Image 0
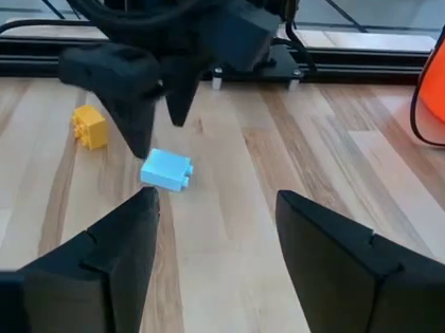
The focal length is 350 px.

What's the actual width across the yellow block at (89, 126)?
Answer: About 3.4 cm across.
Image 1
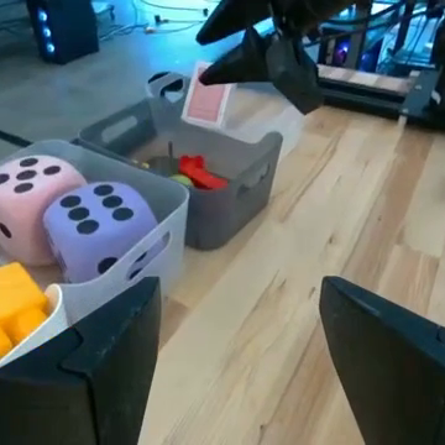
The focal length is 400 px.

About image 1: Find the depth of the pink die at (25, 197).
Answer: Looks like 33.9 cm.
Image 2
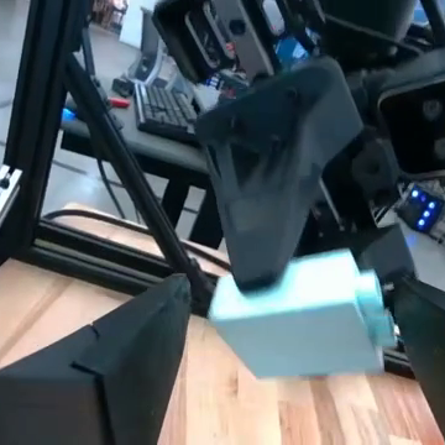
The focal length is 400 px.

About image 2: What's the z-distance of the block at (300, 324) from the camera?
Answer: The camera is 10.0 cm from the block at (300, 324).
